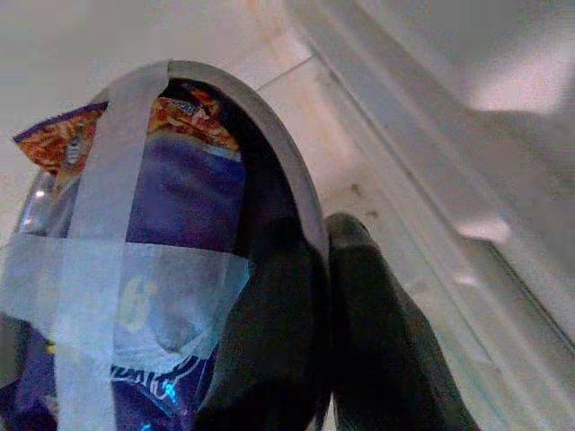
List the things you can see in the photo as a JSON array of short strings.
["round container", "purple and orange packet", "strips of pale tape", "dark gripper fingers", "whitish surface with ridged edges"]
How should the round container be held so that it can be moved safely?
Grip its rim firmly and keep it level, without pulling on the tape.
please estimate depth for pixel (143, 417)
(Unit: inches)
Pixel (143, 417) sits about 3.6 in away.
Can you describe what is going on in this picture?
A dark gripper is holding the rim of a round container that has a purple and orange packet in it, with strips of pale tape crossing over the top. Behind it is a blurry, whitish surface with some brownish marks and pale ridged edges along the right side.
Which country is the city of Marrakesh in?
Morocco
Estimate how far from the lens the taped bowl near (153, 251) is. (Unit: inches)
Depth: 3.9 in.
